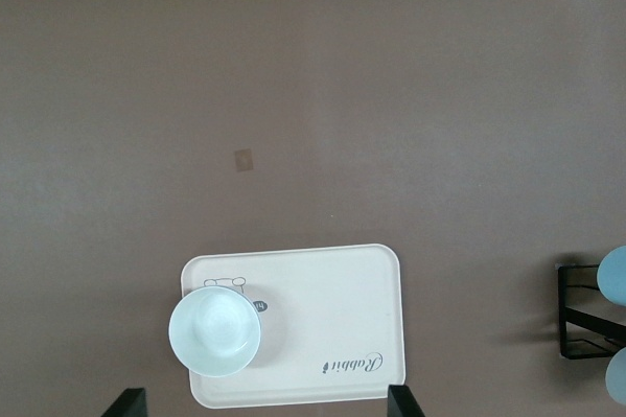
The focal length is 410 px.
The along-axis distance from the fingertips to the cream rectangular tray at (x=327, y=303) works out to 41 centimetres.
The left/right displacement of the cream rectangular tray relative to the tool tip is 6 centimetres right.
